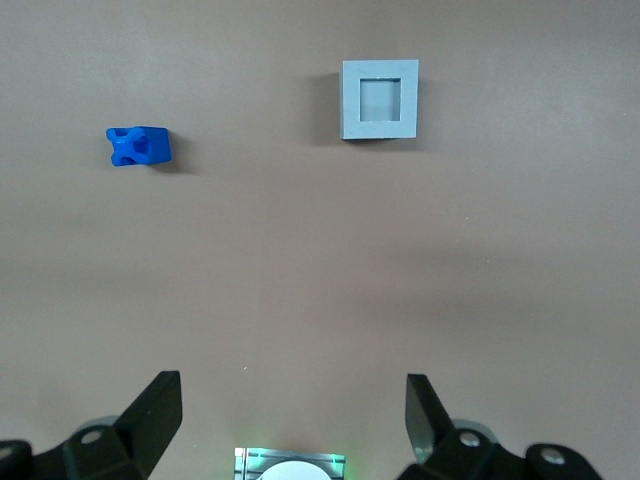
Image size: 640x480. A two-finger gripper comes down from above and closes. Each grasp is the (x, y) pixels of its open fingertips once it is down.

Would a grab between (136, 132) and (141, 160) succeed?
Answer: No

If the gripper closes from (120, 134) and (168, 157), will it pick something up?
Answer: No

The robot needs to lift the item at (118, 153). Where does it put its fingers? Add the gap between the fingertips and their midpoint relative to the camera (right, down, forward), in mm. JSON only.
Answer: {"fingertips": [[134, 120], [143, 172]], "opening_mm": 68, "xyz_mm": [-248, -125, 511]}

